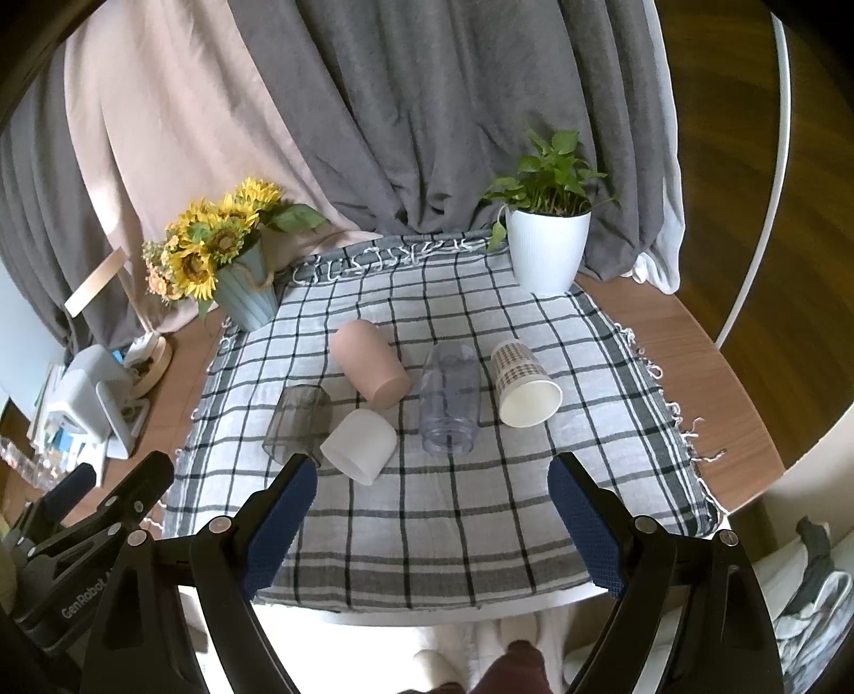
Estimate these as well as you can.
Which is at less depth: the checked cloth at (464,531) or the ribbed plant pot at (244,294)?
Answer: the checked cloth
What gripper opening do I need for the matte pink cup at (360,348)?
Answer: about 6.5 cm
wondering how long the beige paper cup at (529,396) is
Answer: about 9.7 cm
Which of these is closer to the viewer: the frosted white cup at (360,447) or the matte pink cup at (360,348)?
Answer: the frosted white cup
